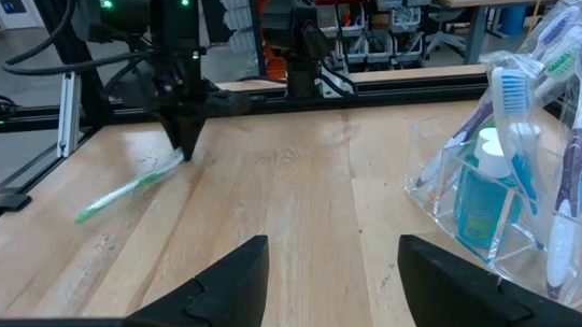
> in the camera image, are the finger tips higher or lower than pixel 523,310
The finger tips are higher in the camera image.
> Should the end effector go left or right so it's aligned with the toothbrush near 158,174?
My answer: left.
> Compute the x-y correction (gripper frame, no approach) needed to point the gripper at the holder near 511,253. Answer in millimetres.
Shift 172 mm right and 101 mm down.
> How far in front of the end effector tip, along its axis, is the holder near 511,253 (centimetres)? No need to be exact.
Looks like 16 cm.
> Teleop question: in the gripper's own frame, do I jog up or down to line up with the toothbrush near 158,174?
Move down.
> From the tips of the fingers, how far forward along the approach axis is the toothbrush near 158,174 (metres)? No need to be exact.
0.33 m in the pointing direction.
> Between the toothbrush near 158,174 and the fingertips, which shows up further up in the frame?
In the frame, the toothbrush near 158,174 appears further up.
